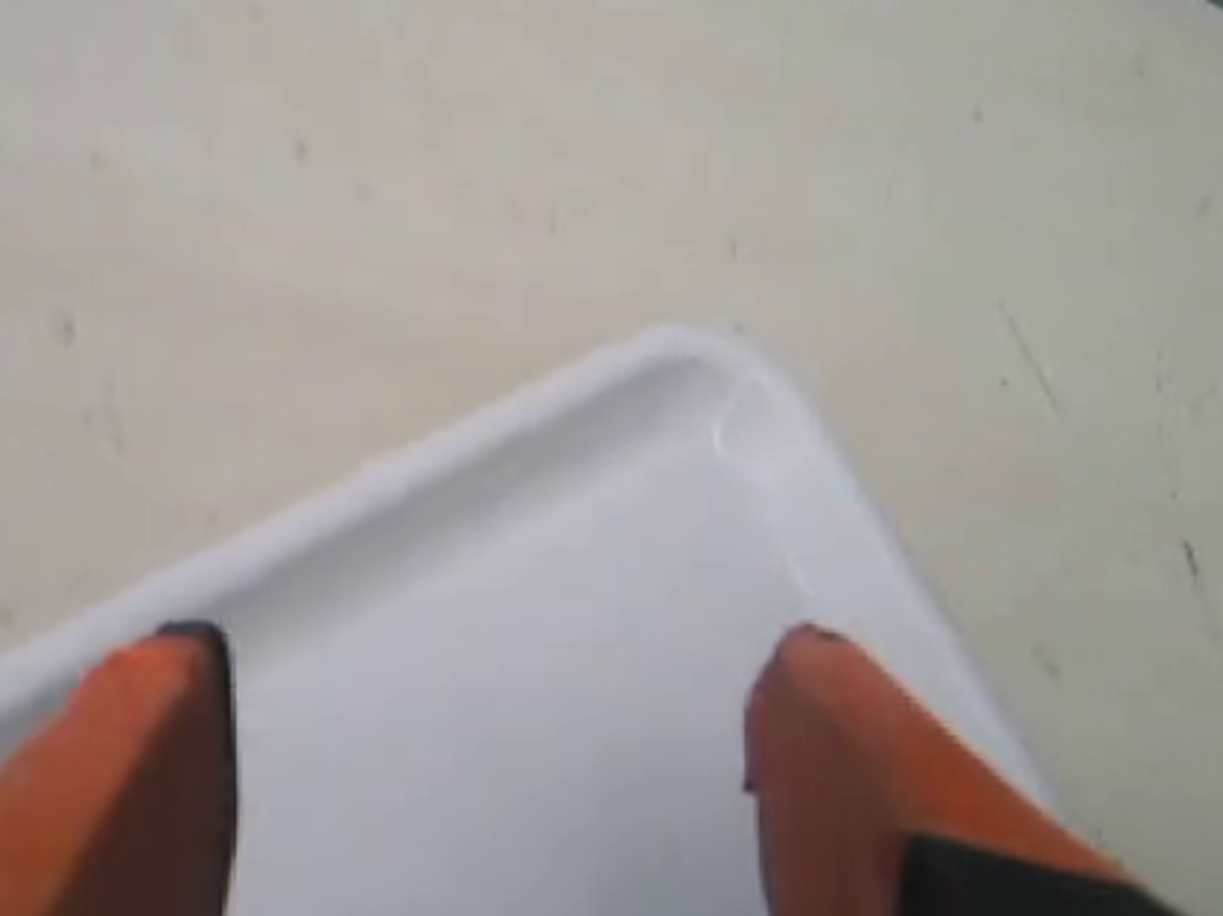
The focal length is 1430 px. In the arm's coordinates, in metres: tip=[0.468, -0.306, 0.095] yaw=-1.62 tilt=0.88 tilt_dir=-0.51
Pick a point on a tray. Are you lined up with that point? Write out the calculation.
Tray: pixel (503, 643)
Going straight down, the gripper lands at: (161, 820)
Offset right in the image ≈ 0.055 m
Offset up in the image ≈ 0.030 m
Image right, in the arm's axes = (cos(yaw), sin(yaw)) = (cos(-1.62), sin(-1.62)) = (-0.049, -0.999)
Image up, in the arm's axes = (-sin(yaw), cos(yaw)) = (0.999, -0.049)
Move = offset right × image right + offset up × image up = 0.055 × (-0.049, -0.999) + 0.030 × (0.999, -0.049) = (0.027, -0.056) m
New position = tip + move = (0.468, -0.306) + (0.027, -0.056) = (0.495, -0.362) m
Length of the move = √(0.027² + (-0.056)²) = 0.062 m
Lined up (within 0.02 m)? 0.062 ≥ 0.02, so no
